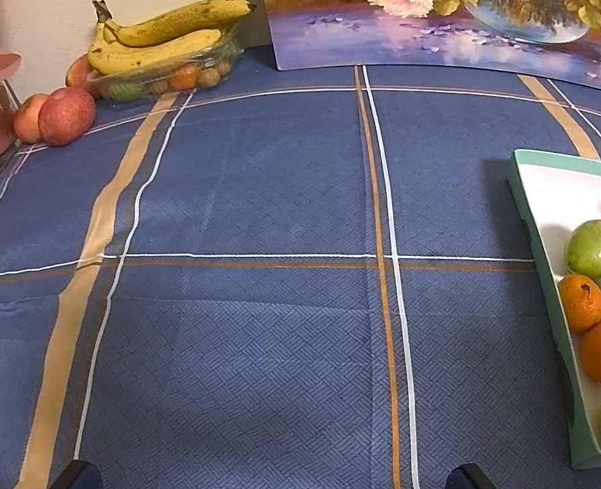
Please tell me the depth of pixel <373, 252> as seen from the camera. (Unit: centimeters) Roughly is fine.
It's roughly 27 centimeters from the lens.
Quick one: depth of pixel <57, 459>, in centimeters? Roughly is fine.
It's roughly 20 centimeters from the lens.
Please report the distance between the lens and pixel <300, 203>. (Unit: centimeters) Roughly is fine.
It's roughly 31 centimeters from the lens.
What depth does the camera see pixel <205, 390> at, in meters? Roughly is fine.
It's roughly 0.22 meters from the lens.
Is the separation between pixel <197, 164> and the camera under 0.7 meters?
yes
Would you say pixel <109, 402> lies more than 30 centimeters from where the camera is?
no
